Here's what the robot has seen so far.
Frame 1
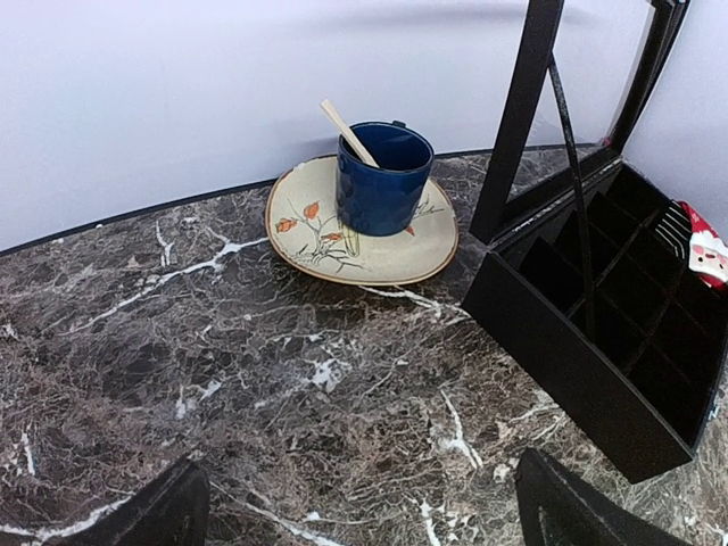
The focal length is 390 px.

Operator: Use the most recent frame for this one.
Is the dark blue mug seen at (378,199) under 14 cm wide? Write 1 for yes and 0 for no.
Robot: 1
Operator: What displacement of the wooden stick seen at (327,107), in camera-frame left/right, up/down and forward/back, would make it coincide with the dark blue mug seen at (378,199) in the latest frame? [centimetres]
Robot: right 4.6 cm; down 8.5 cm; forward 1.3 cm
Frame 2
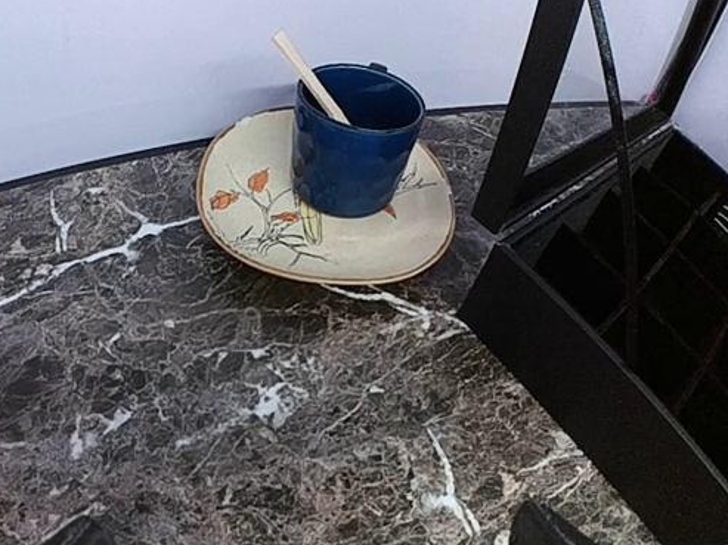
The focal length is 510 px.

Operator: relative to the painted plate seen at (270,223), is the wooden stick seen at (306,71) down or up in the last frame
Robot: up
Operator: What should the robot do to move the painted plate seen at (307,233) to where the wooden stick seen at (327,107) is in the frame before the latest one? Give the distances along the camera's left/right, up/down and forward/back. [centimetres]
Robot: right 2.1 cm; up 11.2 cm; back 5.0 cm
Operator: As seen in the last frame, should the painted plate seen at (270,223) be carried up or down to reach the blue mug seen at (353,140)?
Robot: up
